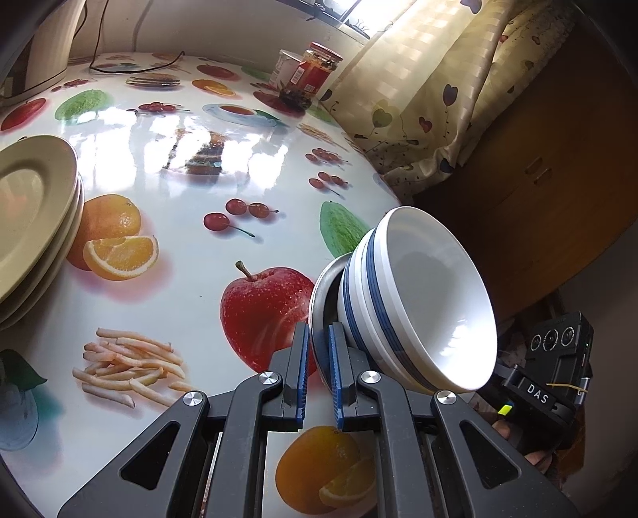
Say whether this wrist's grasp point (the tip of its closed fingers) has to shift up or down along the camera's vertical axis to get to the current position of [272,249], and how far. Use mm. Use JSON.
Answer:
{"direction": "up", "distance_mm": 49}

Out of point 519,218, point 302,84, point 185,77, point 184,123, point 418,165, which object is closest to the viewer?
point 184,123

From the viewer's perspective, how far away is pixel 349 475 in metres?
0.119

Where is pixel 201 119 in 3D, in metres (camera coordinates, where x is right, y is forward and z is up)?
(-0.137, 0.230, 0.176)

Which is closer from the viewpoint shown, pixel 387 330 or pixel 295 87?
pixel 387 330

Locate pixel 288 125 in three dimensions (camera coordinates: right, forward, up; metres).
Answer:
(-0.045, 0.326, 0.217)

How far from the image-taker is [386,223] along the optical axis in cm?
11.4

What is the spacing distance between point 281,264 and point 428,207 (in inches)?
37.69

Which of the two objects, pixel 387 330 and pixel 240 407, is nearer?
pixel 240 407

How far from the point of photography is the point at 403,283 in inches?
5.86

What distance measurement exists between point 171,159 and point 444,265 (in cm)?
24.3

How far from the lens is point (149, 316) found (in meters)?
0.115

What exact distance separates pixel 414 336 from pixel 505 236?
948 mm

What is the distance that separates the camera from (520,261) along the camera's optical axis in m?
0.688

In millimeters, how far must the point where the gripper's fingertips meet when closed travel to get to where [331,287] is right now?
27

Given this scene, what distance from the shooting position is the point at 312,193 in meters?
0.259

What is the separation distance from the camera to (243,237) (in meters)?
0.180

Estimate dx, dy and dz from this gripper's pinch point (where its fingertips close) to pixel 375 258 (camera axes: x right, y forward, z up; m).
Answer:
(0.025, -0.028, 0.039)

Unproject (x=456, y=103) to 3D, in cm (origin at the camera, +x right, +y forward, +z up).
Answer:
(34.2, 43.0, 40.6)

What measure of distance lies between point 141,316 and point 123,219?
0.238 feet

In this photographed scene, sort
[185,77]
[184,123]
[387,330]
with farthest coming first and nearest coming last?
[185,77]
[184,123]
[387,330]

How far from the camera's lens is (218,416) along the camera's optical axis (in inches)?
2.43

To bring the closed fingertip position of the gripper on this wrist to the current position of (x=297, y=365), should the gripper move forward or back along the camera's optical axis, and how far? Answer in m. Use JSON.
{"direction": "back", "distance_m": 0.046}

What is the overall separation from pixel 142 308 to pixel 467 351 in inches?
8.00

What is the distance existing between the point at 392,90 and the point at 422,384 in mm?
608

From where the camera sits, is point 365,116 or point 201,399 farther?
point 365,116

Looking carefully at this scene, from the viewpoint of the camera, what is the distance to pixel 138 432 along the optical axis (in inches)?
3.06
